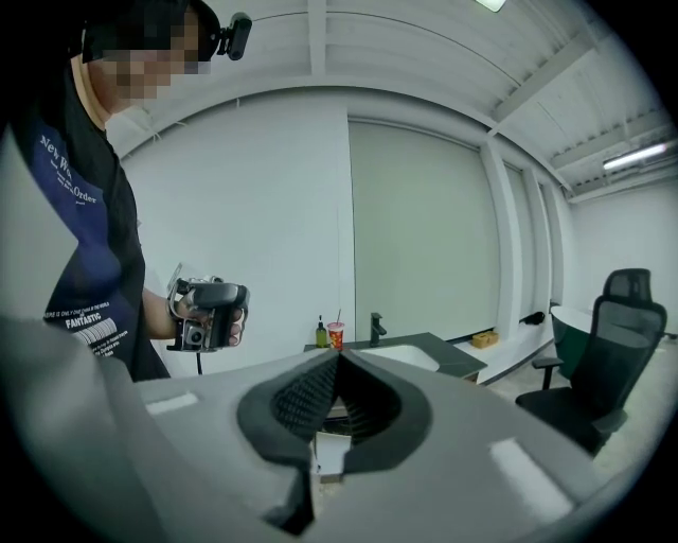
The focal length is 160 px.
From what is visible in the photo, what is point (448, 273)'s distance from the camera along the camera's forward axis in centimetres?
116.0

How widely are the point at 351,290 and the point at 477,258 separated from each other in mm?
1204

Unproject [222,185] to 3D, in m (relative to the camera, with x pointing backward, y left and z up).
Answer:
(-0.859, 0.817, 0.584)

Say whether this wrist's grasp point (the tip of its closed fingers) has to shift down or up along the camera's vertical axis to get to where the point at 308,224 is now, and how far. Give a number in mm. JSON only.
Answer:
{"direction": "up", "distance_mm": 332}

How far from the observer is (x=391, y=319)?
110.2 centimetres

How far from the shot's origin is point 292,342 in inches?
35.66

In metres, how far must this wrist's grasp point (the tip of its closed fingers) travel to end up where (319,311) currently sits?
0.848

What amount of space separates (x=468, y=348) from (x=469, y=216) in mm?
1205

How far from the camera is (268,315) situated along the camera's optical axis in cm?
89.2

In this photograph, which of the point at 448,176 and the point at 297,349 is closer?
the point at 297,349

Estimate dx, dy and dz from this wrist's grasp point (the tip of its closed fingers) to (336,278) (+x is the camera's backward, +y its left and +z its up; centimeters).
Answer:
(-82.8, 3.7, 1.2)

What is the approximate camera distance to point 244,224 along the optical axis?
2.880ft

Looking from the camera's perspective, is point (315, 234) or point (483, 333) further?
point (483, 333)

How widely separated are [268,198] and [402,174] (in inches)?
39.79

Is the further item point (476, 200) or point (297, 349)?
point (476, 200)

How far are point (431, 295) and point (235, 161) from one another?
5.693ft

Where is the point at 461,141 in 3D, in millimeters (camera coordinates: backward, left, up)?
(-1190, -1243, 1375)

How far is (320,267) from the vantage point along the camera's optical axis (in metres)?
0.925

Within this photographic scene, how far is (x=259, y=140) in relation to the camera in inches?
34.72

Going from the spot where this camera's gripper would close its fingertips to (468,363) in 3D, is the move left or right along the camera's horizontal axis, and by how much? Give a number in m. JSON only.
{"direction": "right", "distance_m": 0.545}

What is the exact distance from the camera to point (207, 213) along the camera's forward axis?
2.783 ft

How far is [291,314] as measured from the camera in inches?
35.69

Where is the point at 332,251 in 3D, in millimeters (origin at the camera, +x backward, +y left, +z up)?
(-932, 68, 115)

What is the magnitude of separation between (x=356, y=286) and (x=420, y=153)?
4.230ft

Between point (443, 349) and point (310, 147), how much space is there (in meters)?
1.451
